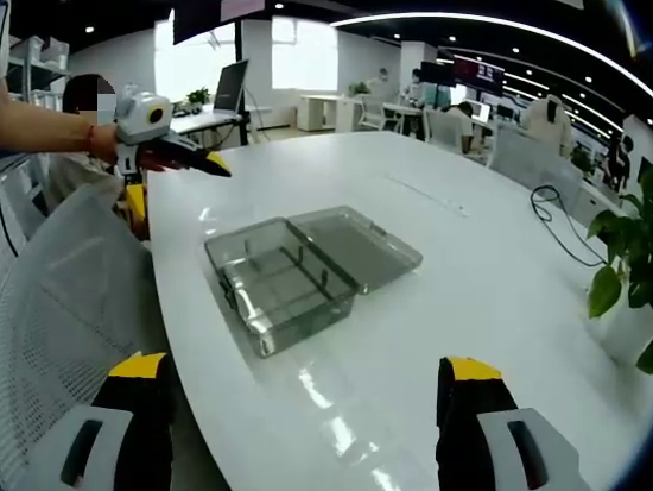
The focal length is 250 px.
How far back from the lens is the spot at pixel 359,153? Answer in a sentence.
I'd say 0.794 m.
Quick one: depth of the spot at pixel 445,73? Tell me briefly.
About 2.600 m.
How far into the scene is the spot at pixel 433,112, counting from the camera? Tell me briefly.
1.866 m, roughly.
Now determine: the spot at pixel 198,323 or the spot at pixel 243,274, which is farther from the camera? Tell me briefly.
The spot at pixel 243,274.
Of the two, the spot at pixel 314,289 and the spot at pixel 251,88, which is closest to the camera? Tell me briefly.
The spot at pixel 314,289, I think.
